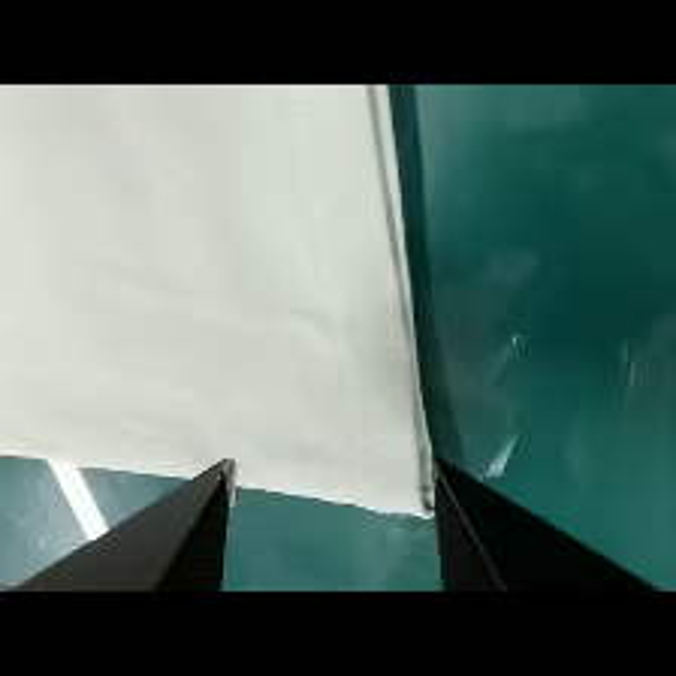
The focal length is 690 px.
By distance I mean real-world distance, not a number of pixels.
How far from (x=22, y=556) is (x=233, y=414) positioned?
165 millimetres

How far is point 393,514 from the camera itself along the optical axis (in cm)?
22.1

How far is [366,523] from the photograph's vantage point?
0.23 m

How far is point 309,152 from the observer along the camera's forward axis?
0.16 metres

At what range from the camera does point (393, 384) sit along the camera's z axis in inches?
7.44

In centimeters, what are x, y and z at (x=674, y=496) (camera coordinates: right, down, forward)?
(9.9, 3.2, 18.1)

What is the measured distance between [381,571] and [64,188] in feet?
0.53

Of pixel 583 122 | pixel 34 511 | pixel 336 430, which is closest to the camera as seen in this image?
pixel 583 122

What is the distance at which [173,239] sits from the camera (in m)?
0.19

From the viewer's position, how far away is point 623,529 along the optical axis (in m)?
0.19

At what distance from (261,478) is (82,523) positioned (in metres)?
0.10

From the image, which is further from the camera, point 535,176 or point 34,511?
point 34,511

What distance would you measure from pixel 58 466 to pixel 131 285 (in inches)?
3.94

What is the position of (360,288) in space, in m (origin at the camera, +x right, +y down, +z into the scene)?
(0.017, -0.022, 0.175)

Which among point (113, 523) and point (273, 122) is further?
point (113, 523)

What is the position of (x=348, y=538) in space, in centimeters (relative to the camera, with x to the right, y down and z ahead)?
(1.9, 5.6, 23.6)

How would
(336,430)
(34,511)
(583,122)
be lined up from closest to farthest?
(583,122) < (336,430) < (34,511)

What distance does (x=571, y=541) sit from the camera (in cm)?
12.6

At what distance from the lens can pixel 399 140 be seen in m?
0.15

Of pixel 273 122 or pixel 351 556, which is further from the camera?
pixel 351 556

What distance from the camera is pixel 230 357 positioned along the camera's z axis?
203 millimetres

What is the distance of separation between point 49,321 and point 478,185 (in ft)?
0.46

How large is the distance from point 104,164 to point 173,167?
0.068ft
